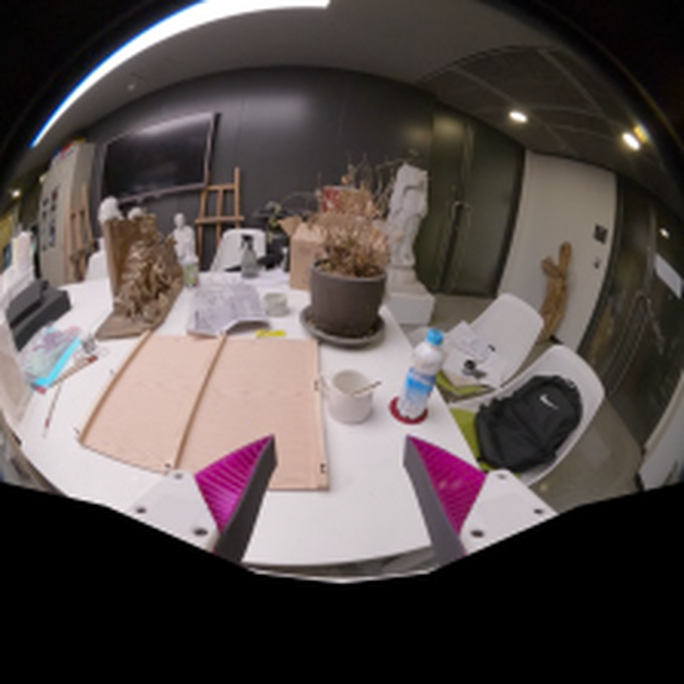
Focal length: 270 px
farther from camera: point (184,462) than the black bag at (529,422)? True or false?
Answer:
False
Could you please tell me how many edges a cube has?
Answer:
A cube has 12 edges.
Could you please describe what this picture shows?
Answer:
A gripper with pink-lined fingers faces a cluttered white table holding a potted dry plant, a cup, a bottle and a rolled-out beige sheet, with chairs, easels and statues around the room.
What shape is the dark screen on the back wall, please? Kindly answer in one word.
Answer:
Rectangular
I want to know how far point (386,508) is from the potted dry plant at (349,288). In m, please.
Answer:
0.528
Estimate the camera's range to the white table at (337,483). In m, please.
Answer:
0.412
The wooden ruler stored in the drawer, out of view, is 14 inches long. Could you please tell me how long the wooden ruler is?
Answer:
The wooden ruler is 14 inches long.
